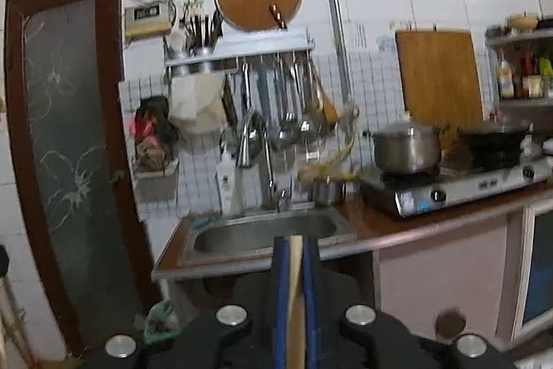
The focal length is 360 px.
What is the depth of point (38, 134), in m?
1.34
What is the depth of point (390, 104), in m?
1.54
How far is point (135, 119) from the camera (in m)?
1.35
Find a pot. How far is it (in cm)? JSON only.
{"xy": [407, 145], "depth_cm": 116.0}
